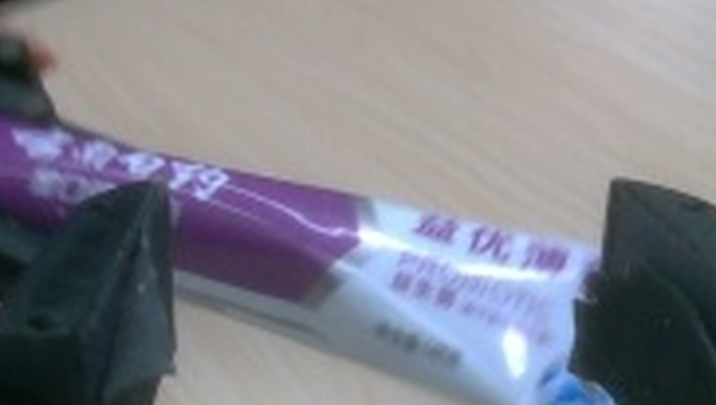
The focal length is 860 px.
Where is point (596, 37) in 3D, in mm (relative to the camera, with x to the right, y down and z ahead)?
(129, -90, 471)

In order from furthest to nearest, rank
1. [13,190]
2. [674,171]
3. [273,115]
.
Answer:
1. [273,115]
2. [674,171]
3. [13,190]

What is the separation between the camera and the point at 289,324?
17.3 cm

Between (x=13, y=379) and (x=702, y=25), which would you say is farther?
(x=702, y=25)

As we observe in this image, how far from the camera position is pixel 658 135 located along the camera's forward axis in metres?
0.403

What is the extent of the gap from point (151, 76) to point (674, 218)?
0.409m

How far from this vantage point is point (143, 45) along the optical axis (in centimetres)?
49.0

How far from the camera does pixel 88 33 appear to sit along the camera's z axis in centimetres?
50.3

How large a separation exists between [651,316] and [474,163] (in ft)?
1.005

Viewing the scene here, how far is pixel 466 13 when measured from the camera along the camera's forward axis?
1.635 feet

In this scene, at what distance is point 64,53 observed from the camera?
0.489 metres

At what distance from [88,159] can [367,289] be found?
0.068 metres

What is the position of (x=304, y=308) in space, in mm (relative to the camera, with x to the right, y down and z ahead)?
(-11, 21, 169)

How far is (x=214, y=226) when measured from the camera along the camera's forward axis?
171 millimetres

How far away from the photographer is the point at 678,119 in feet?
1.346

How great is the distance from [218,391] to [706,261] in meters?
0.246

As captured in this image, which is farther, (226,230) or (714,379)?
(226,230)

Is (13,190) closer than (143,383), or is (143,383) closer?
(143,383)

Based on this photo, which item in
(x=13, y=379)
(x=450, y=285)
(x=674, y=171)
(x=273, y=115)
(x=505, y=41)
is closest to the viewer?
(x=13, y=379)

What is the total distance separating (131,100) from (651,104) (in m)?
0.263

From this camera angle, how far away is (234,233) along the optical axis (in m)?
0.170

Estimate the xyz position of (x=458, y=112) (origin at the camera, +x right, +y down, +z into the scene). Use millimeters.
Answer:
(49, -45, 425)

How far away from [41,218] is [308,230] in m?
0.060
